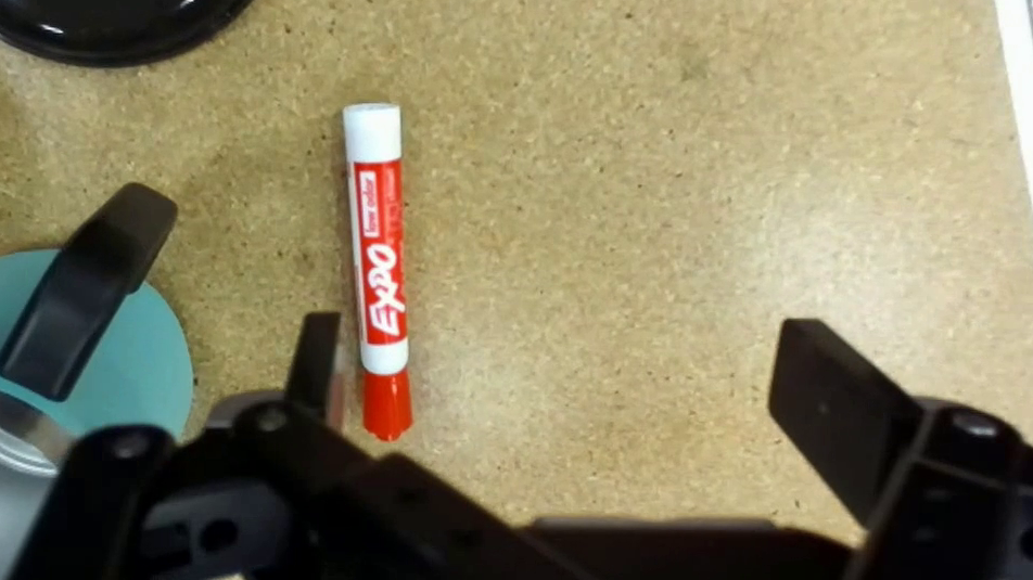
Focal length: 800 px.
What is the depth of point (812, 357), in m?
0.146
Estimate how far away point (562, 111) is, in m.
0.275
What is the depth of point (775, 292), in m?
0.302
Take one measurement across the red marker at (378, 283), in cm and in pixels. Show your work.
True span ≈ 12.1 cm
Endpoints: (371, 104), (385, 439)
Apparent span = √((385 − 371)² + (439 − 104)²) = 335 px
